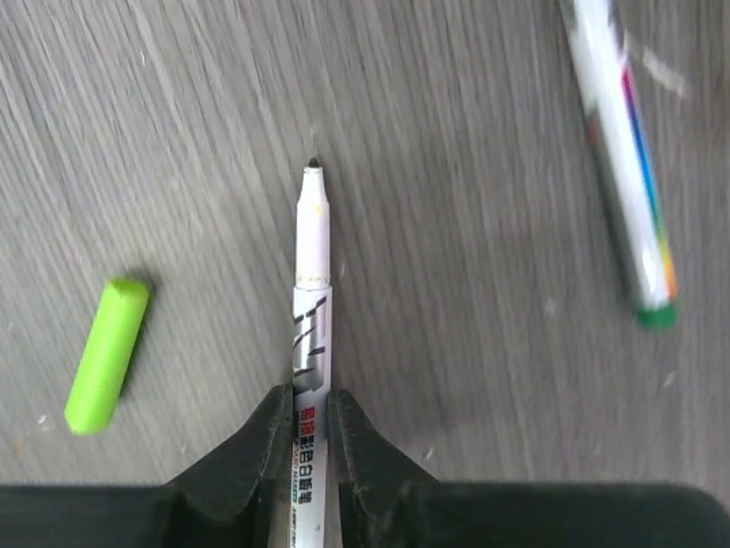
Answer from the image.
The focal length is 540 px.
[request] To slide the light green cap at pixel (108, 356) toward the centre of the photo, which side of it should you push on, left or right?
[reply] Left.
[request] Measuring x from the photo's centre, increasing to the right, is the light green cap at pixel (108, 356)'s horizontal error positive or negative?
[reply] Negative.
